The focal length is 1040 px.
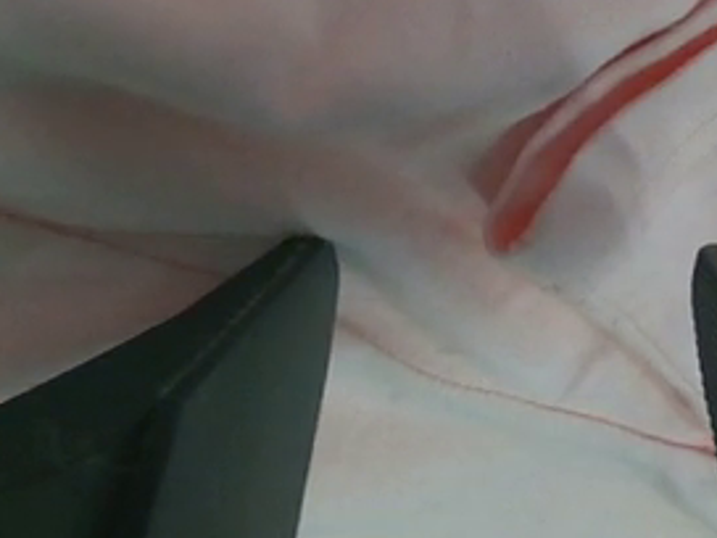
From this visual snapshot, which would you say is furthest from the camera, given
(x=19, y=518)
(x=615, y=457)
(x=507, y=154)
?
(x=615, y=457)

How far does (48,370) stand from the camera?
6.33 inches

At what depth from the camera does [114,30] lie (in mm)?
128

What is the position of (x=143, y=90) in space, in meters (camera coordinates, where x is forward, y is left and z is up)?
(0.134, 0.027, 0.023)

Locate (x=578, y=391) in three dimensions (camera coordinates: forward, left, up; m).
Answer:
(0.203, -0.043, -0.024)

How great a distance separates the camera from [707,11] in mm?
148

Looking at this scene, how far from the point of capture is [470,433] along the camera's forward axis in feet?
0.665

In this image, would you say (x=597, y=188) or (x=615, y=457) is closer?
(x=597, y=188)

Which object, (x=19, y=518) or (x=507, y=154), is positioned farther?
(x=507, y=154)

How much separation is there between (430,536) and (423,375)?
51 millimetres

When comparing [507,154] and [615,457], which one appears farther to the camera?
[615,457]

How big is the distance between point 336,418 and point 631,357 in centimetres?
5.9

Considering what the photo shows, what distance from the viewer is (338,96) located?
0.142 meters

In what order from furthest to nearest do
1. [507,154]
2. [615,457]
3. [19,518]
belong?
[615,457] → [507,154] → [19,518]

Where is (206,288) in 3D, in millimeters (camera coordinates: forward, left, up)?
(159, 22, -3)

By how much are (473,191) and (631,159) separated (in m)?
0.027

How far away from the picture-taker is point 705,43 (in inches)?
5.97

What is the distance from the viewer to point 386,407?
190 millimetres

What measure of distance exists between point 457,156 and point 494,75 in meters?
0.015

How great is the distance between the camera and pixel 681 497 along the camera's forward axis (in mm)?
242

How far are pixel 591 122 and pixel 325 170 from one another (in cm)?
4.2

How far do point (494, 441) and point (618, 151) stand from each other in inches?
2.75

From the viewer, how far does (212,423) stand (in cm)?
9.8
